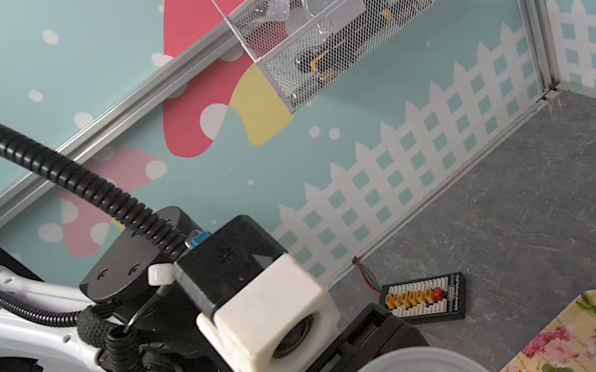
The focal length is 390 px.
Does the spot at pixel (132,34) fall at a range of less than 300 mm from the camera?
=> no
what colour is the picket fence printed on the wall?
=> The printed fence is white.
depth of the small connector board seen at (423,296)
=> around 563 mm
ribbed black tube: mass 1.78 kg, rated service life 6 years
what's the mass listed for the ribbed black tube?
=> 1.78 kg
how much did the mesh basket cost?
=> Can't tell from the photo.
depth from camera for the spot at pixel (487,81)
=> around 755 mm
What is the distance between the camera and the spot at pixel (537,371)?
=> around 396 mm
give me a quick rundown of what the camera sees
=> Robot hardware with black and white housings and ribbed black tubing fills the lower left, over a grey marbled surface. Behind it is a wall with a colourful cartoon-style print and a metal mesh basket holding odds and ends. A small black board with connectors and a floral-patterned item sit toward the lower right.
